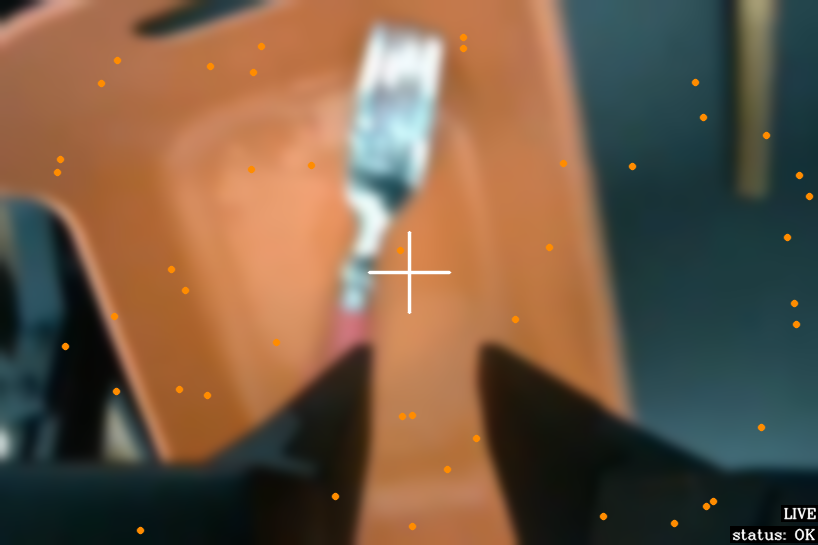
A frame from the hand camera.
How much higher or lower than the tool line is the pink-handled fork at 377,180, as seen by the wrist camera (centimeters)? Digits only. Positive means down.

-2.9

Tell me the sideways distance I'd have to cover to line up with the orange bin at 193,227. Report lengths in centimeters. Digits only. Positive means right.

-8.3

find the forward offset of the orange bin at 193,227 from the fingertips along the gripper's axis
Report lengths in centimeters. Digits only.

9.1

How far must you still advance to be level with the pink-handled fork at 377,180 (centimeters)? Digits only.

7.4

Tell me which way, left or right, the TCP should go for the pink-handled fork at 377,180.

left

